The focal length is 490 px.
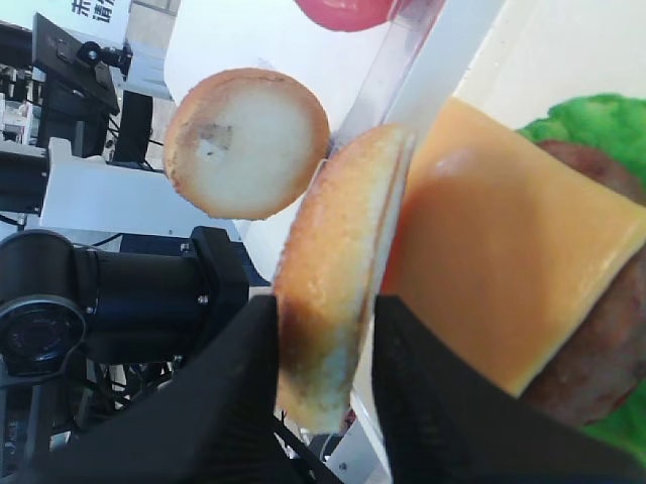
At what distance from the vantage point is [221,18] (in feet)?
1.606

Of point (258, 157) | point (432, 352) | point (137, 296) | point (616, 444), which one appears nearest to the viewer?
point (432, 352)

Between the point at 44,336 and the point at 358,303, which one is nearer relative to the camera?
the point at 358,303

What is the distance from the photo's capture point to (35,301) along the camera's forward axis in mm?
350

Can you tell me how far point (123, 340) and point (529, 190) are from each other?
1.179 ft

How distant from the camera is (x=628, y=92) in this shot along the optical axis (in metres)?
0.173

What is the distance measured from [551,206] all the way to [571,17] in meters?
0.100

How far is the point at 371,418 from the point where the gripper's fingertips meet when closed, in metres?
0.132

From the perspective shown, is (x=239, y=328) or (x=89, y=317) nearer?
(x=239, y=328)

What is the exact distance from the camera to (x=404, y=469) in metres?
0.088

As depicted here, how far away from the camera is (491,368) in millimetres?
142

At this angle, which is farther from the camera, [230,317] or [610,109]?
[230,317]

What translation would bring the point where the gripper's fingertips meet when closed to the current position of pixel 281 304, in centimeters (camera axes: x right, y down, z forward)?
(-1.1, -0.6, 0.0)

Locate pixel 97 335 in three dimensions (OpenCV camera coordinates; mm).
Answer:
(-180, 86, 392)

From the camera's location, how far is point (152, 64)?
1.085 metres

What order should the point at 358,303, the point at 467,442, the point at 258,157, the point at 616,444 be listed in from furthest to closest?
1. the point at 258,157
2. the point at 616,444
3. the point at 358,303
4. the point at 467,442

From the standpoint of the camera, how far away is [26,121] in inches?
133.39

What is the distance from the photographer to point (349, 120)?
30.1 centimetres

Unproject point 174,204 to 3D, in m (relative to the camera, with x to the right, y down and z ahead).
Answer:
(-0.291, -0.042, 0.946)

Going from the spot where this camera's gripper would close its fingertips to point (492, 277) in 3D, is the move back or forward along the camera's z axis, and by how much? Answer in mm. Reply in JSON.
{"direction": "forward", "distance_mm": 24}

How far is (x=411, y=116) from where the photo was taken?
0.241 metres

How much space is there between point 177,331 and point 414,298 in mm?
302

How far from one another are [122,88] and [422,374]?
3.948ft

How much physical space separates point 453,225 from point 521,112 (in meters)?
0.077

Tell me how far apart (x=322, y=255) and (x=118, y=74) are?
45.89 inches

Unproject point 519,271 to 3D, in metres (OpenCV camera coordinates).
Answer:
(0.054, 0.013, 0.139)

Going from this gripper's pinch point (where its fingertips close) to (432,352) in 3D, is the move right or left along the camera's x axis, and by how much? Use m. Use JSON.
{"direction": "right", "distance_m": 0.020}
